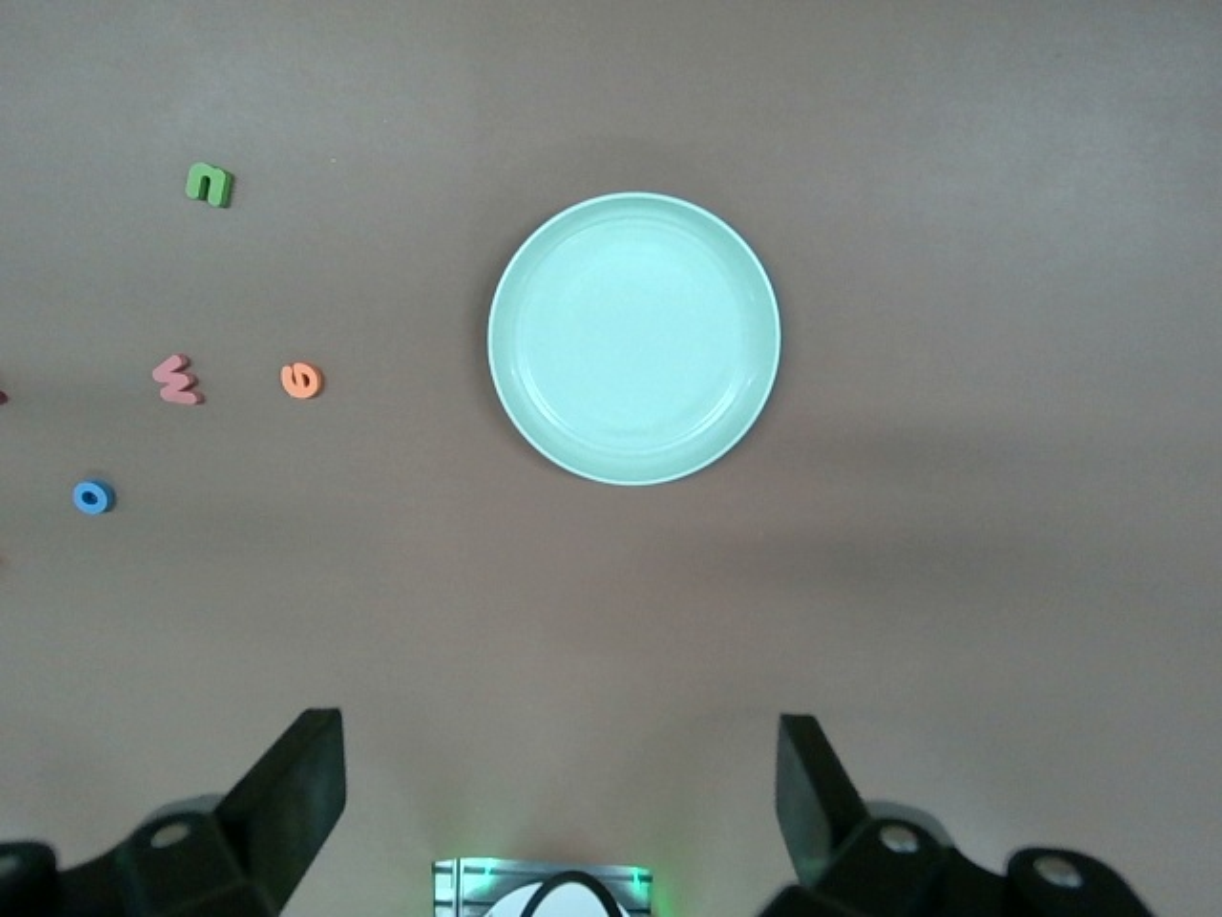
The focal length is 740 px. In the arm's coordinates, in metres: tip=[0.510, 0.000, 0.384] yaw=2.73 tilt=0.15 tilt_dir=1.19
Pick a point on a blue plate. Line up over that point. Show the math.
Blue plate: at (634, 323)
Where the gripper would land: (592, 405)
Gap right in the picture ~ 0.031 m
Gap up in the picture ~ 0.057 m
Picture right, in the arm's axes = (cos(yaw), sin(yaw)) = (cos(2.73), sin(2.73)) = (-0.916, 0.400)
Picture up, in the arm's axes = (-sin(yaw), cos(yaw)) = (-0.400, -0.916)
Move = gap right * picture right + gap up * picture up = 0.031 * (-0.916, 0.400) + 0.057 * (-0.400, -0.916) = (-0.051, -0.040) m
Goal = tip + move = (0.510, 0.000) + (-0.051, -0.040) = (0.459, -0.040) m
Distance to move = sqrt((-0.051)**2 + (-0.040)**2) = 0.065 m
Lined up already (within 0.02 m)? 0.065 >= 0.02, so no
